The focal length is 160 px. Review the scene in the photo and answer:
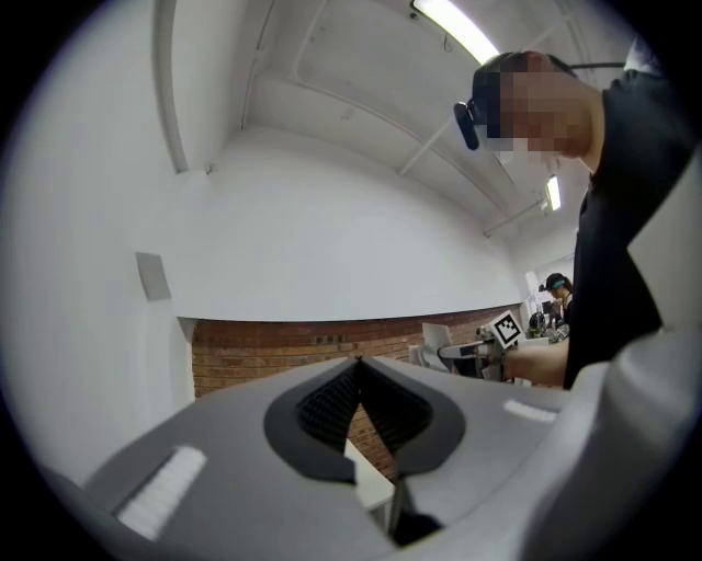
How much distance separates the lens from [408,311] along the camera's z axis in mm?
1128

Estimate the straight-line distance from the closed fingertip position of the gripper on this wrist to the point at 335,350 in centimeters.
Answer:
95.2

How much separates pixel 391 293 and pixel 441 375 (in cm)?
105.3

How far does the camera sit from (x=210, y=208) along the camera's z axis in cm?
73.4

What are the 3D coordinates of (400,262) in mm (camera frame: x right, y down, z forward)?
(383, -141, 1236)

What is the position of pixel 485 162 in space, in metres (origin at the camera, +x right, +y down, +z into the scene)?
(1.848, -1.629, 1.613)

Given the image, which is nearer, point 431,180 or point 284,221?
point 284,221

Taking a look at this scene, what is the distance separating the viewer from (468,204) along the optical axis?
223.6cm

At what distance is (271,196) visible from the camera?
3.049 ft

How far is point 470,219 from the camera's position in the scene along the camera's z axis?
232.0cm

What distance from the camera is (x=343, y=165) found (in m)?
1.315

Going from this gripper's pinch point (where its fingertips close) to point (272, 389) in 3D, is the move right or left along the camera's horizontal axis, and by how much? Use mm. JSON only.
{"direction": "left", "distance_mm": 45}

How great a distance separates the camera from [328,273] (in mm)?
951

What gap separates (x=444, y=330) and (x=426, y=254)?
3.960ft

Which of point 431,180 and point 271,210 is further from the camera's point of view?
point 431,180

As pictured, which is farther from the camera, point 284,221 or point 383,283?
point 383,283

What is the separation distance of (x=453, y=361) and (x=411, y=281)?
0.938 m

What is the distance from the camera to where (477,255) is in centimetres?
200.8

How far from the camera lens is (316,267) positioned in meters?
0.929

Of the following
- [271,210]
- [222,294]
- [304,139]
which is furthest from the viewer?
[304,139]

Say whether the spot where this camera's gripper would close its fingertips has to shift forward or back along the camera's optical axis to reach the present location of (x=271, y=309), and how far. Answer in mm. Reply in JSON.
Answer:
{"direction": "forward", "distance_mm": 652}

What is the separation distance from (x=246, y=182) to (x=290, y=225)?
0.439 m

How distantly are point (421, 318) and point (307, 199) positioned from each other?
130.3 centimetres

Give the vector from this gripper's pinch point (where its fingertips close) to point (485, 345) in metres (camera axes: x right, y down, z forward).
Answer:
(0.283, 0.088, 0.178)

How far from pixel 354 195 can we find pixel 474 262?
1.775 metres

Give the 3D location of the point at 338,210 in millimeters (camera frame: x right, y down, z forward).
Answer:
(-89, -499, 1126)

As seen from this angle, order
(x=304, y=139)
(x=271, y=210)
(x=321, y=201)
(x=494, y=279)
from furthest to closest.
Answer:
(x=494, y=279) > (x=304, y=139) > (x=321, y=201) > (x=271, y=210)
